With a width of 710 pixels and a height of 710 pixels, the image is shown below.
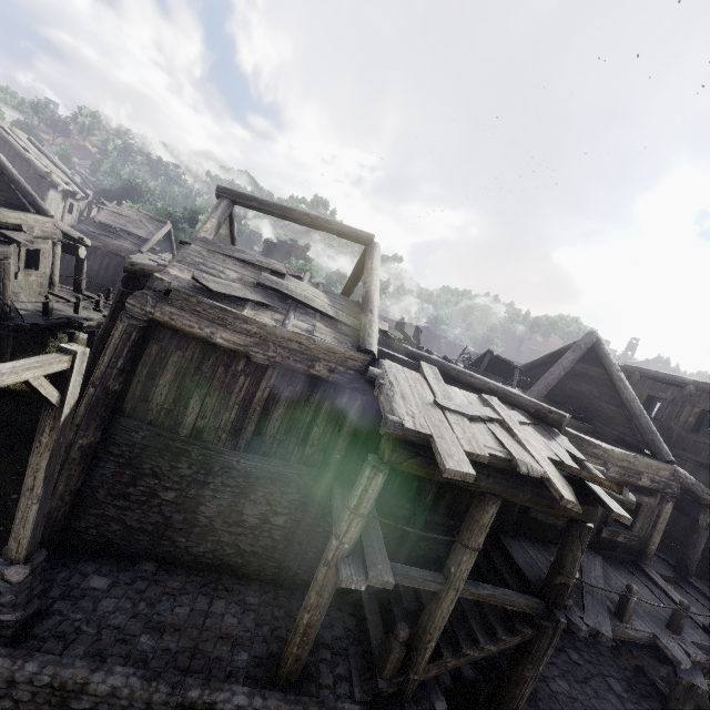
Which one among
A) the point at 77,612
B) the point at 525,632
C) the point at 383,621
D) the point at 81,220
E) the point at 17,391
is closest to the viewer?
the point at 77,612

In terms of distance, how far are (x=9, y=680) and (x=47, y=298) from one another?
1114 cm

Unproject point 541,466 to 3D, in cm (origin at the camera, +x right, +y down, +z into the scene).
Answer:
(317, 189, 601)

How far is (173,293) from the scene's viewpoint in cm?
709

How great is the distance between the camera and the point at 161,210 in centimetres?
3594

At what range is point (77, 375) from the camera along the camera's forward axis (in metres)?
5.40

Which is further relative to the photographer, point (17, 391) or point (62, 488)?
point (17, 391)

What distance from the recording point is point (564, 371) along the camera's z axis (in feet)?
40.3

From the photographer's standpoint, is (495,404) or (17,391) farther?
(17,391)

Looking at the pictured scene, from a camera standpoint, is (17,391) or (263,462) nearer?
(263,462)

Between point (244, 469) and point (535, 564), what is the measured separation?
7.09 meters

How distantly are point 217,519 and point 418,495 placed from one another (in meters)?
4.68

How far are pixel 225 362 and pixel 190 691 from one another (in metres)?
5.56

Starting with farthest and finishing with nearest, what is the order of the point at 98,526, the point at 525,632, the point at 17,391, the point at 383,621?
the point at 17,391
the point at 383,621
the point at 98,526
the point at 525,632

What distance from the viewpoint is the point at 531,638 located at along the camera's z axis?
7055 mm

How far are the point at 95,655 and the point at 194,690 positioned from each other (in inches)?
69.1

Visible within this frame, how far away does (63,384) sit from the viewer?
529cm

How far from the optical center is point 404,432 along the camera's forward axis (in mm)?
5688

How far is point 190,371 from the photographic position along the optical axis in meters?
7.38

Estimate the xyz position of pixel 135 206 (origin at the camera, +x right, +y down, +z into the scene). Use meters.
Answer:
(-21.37, -14.45, 34.62)

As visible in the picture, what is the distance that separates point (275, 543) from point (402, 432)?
4894 mm

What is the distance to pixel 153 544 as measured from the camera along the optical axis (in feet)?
25.8

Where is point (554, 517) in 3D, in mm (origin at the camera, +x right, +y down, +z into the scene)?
(5307, 4331, 9461)
